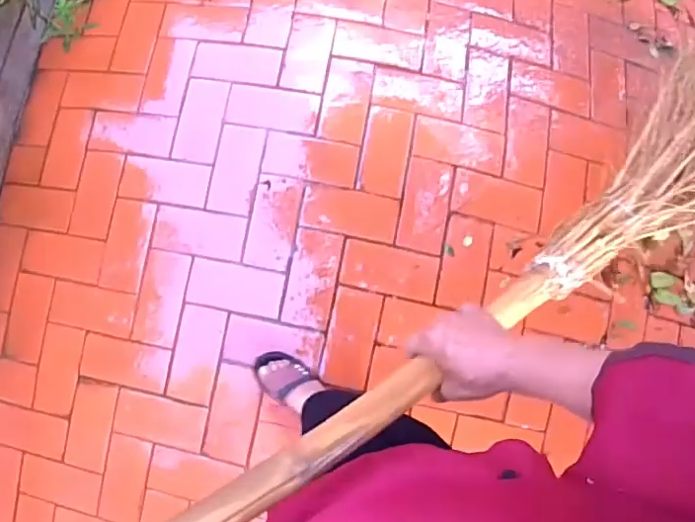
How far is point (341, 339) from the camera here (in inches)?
47.02

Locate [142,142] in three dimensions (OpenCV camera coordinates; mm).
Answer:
(-430, -263, 1247)

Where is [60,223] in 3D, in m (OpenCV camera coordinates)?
(-0.610, -0.094, 1.210)

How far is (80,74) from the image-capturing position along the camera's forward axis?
4.136 ft

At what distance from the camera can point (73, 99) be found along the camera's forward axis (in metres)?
1.26

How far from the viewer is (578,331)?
121.0cm

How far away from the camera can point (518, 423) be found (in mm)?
1177

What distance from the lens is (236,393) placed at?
4.053 ft

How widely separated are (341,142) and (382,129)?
0.308ft

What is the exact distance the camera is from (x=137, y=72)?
1.27 m

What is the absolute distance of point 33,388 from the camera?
1.16 metres

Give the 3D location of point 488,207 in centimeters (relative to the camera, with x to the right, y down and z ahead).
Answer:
(29.7, -11.5, 125.1)

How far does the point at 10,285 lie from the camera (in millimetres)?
1190
